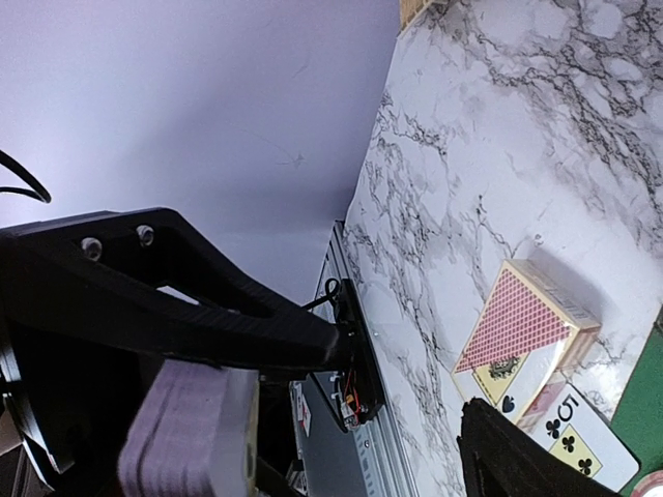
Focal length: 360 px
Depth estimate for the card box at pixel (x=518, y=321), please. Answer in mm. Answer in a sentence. Along the camera's viewing axis, the card box at pixel (x=518, y=321) is 165 millimetres out.
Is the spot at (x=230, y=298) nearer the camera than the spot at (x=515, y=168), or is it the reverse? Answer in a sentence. In this photo, of the spot at (x=230, y=298) and the spot at (x=515, y=168), the one closer to the camera is the spot at (x=230, y=298).
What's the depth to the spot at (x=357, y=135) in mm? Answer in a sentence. The distance from the camera to the spot at (x=357, y=135) is 500 millimetres.
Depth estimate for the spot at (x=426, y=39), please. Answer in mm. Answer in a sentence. The depth of the spot at (x=426, y=39) is 308 millimetres.
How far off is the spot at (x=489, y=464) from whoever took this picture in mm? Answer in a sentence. The z-distance from the camera to the spot at (x=489, y=464) is 74 millimetres.
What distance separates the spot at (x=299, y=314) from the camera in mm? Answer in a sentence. The depth of the spot at (x=299, y=314) is 84 millimetres.
